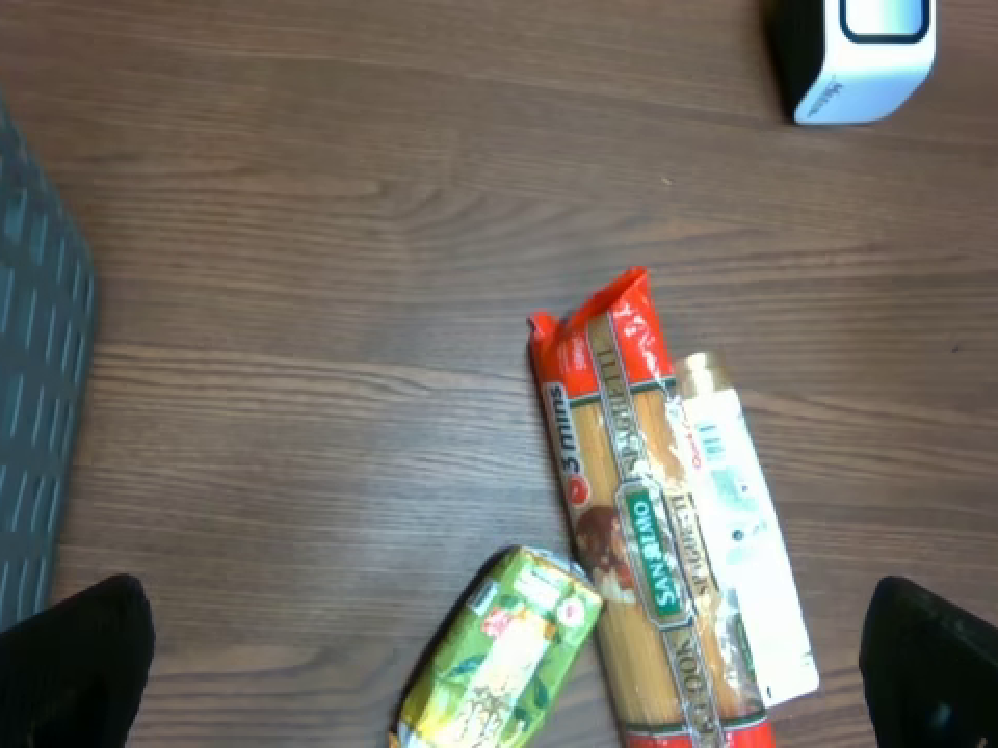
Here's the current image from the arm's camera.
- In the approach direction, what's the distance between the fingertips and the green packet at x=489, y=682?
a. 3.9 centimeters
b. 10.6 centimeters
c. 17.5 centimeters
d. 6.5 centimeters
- c.
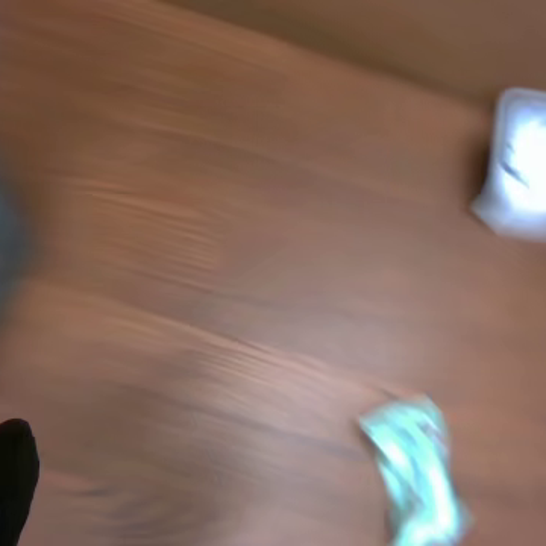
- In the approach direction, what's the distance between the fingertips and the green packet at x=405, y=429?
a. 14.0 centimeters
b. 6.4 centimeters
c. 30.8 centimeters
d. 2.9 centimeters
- c.
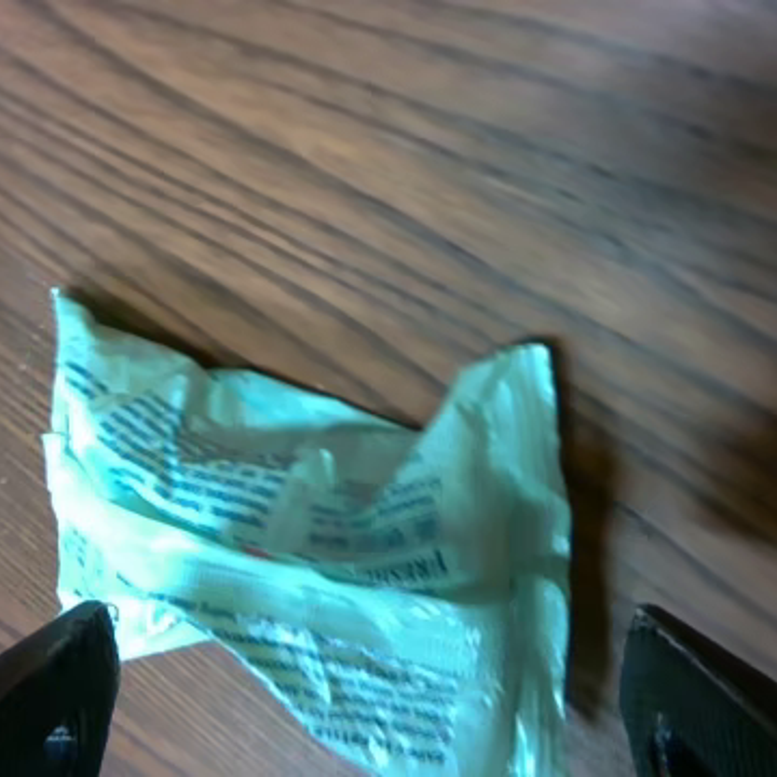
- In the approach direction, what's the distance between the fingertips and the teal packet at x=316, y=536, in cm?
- 1.2 centimeters
